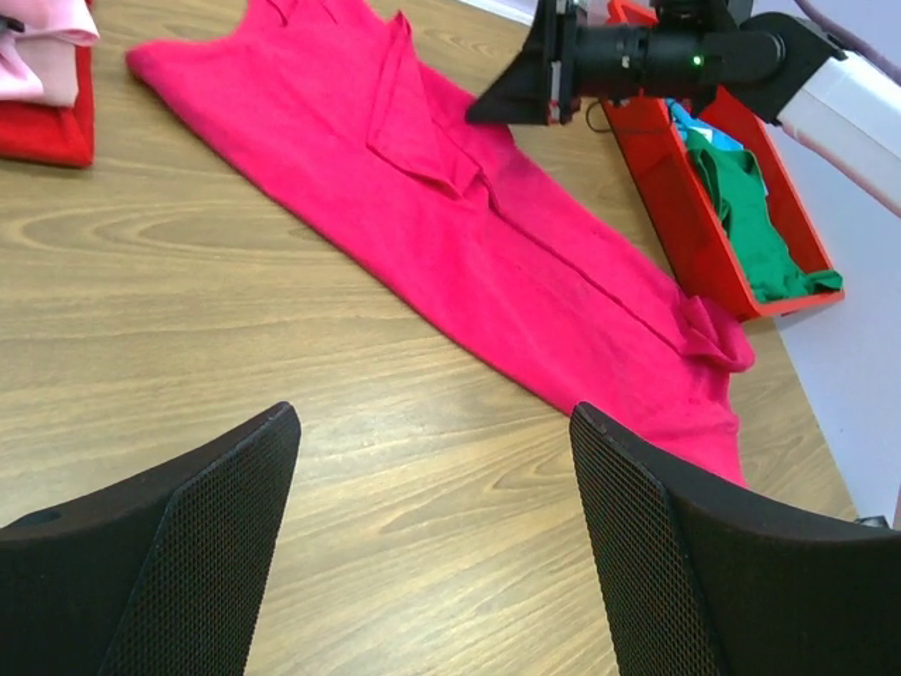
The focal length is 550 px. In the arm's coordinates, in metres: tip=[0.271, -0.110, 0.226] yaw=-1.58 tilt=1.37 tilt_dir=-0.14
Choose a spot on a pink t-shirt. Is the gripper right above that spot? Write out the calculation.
Pink t-shirt: pixel (317, 99)
Spot straight below the gripper: (239, 519)
Offset right in the image ≈ 0.004 m
Offset up in the image ≈ 0.324 m
Image right, in the arm's axes = (cos(yaw), sin(yaw)) = (cos(-1.58), sin(-1.58)) = (-0.009, -1.000)
Image up, in the arm's axes = (-sin(yaw), cos(yaw)) = (1.000, -0.009)
Move = offset right × image right + offset up × image up = 0.004 × (-0.009, -1.000) + 0.324 × (1.000, -0.009) = (0.324, -0.007) m
New position = tip + move = (0.271, -0.110) + (0.324, -0.007) = (0.595, -0.117) m
Distance to move = √(0.324² + (-0.007)²) = 0.324 m
Lined up (within 0.02 m)? 0.324 ≥ 0.02, so no
